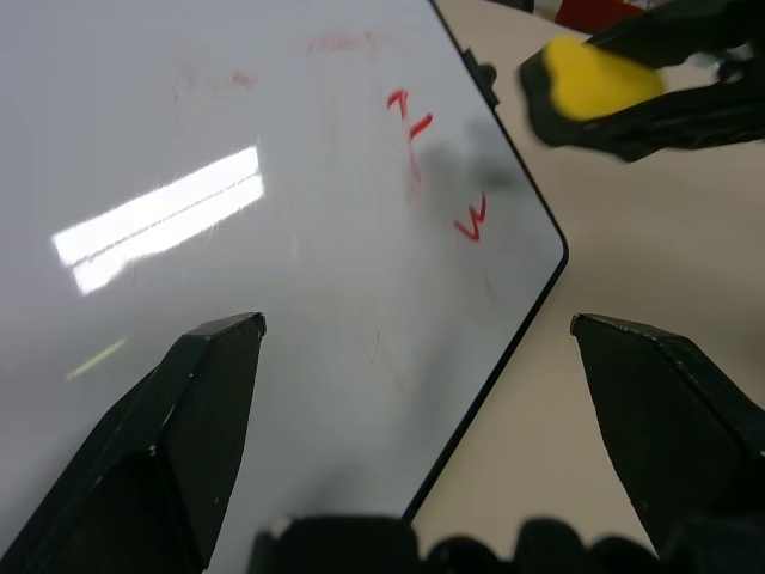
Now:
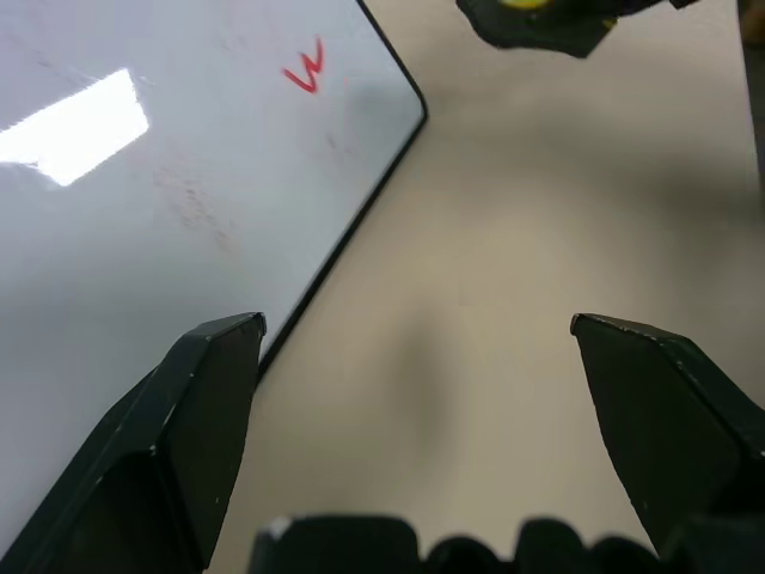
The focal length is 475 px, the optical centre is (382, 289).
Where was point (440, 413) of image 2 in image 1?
hidden
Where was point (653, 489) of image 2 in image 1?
on the gripper
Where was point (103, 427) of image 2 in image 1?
on the gripper
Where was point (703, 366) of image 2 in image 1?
on the gripper
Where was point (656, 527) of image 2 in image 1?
on the gripper
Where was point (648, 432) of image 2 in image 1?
on the gripper
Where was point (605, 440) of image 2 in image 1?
on the gripper
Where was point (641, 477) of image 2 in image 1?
on the gripper
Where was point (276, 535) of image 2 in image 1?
on the gripper
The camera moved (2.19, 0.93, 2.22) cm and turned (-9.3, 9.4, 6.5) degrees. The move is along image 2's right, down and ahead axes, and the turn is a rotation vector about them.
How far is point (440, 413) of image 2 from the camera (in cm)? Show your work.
In image 1: hidden, so can't triangulate
Estimated depth ≈ 15.9 cm
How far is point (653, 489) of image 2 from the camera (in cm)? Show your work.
In image 1: it moves with the camera, so can't triangulate
Estimated depth ≈ 7.4 cm
